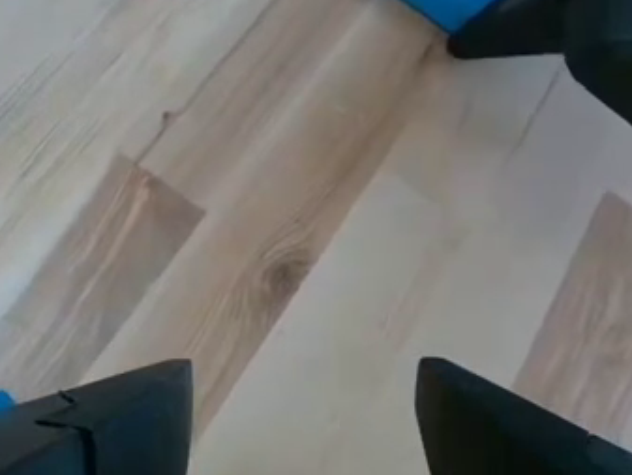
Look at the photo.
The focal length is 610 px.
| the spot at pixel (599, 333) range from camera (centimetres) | 25.5 |
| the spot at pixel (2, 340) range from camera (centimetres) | 18.9 |
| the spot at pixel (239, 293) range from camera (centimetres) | 21.8 |
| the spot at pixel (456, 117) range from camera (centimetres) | 27.3 |
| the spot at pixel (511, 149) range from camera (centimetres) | 27.5 |
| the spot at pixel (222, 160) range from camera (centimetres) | 23.5 |
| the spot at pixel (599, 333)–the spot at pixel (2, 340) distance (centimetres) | 22.6 |
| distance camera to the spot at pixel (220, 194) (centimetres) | 23.0 |
